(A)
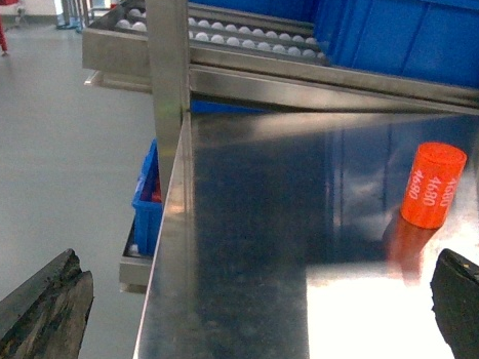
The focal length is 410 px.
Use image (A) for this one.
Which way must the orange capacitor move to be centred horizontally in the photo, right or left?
left
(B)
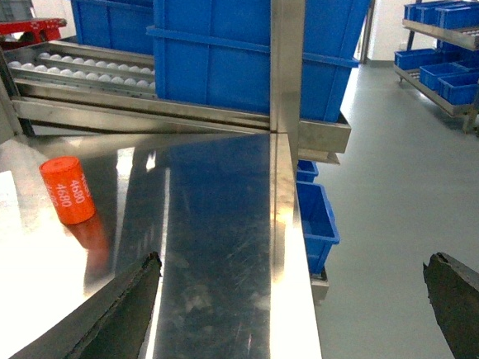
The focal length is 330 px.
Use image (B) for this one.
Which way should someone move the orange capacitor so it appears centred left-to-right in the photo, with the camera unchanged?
right
